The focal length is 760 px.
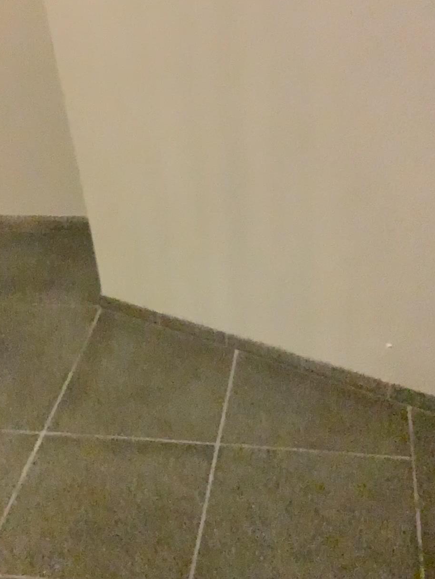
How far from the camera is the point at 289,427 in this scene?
94.5 inches

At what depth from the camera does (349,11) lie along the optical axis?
194cm

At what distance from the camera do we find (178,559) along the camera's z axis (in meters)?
2.00

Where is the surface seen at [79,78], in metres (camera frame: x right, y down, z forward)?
(-0.46, -0.70, 2.53)

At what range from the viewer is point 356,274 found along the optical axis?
233 centimetres

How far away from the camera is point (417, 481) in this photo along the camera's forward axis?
86.0 inches

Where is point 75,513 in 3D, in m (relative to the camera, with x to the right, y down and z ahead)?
(-0.41, 0.65, 2.15)

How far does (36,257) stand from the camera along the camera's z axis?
11.2 feet

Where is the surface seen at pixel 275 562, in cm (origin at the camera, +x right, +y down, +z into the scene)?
(15, 72, 197)

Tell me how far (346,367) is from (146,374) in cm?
69

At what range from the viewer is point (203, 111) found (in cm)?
232

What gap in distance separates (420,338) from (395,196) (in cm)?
47

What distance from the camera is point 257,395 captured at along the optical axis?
8.31 feet

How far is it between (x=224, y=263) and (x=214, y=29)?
77 cm

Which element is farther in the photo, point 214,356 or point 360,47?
point 214,356

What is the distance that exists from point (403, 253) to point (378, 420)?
55 cm

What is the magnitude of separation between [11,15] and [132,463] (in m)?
1.93

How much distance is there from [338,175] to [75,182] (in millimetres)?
1707

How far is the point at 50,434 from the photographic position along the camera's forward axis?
243cm
